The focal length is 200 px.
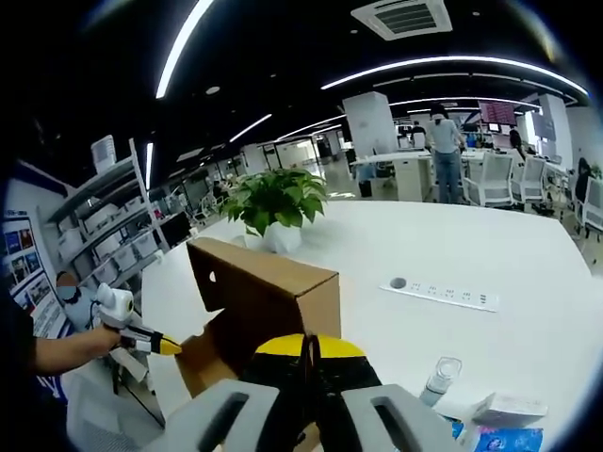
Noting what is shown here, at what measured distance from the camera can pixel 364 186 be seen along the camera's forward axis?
3902mm

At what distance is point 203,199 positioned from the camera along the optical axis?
513.0 centimetres

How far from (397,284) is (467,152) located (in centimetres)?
326.5

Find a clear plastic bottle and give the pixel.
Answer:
[439,379]

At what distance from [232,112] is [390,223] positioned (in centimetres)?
450.7

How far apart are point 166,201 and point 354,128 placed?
5803mm

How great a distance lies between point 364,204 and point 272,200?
560 millimetres

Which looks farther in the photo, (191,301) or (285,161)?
(285,161)

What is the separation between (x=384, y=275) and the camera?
1.561 ft

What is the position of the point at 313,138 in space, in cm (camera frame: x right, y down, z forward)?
(6.4, -295.7, 517.9)

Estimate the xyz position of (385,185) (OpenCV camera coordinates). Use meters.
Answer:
(1.575, -1.194, 3.868)

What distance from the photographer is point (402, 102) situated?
432.7 centimetres

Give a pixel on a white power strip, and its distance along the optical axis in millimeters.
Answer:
(443, 294), 353 millimeters

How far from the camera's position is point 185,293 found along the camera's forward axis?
64.9cm

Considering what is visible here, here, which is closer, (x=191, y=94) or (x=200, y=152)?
(x=191, y=94)

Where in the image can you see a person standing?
[443, 152]

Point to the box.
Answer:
(283, 301)

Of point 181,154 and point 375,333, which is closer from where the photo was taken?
point 375,333

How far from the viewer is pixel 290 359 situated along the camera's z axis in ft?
0.255

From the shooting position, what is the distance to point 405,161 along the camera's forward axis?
8.581ft

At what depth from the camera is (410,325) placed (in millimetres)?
321
